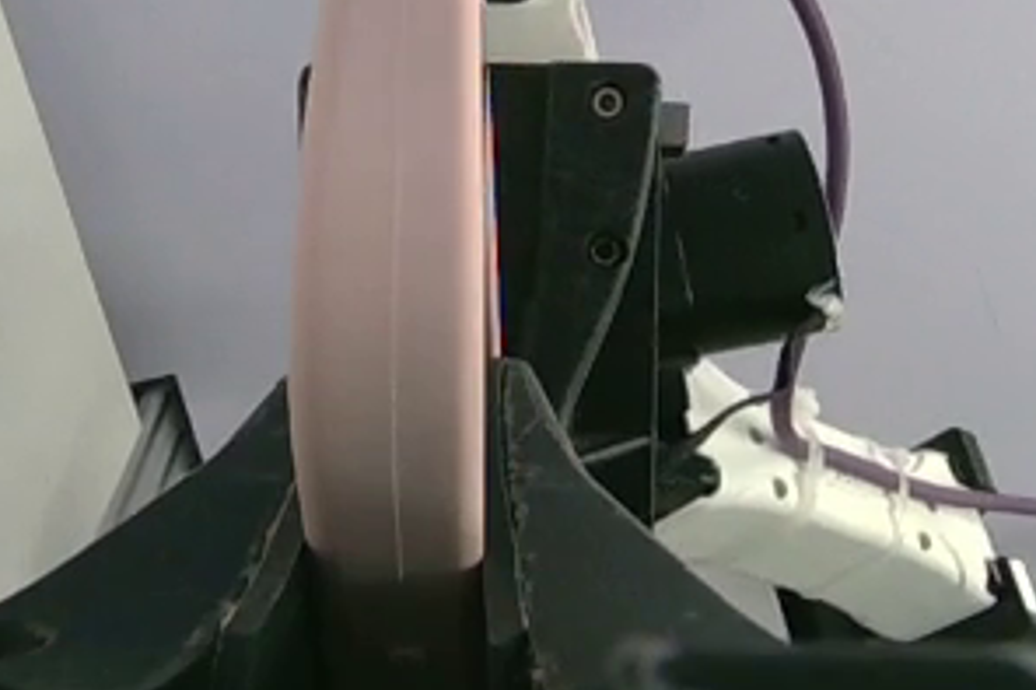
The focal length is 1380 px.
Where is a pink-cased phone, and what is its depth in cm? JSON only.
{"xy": [390, 239], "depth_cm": 8.3}
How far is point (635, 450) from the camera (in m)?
0.287
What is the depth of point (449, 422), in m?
0.083
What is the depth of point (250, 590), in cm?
8.4
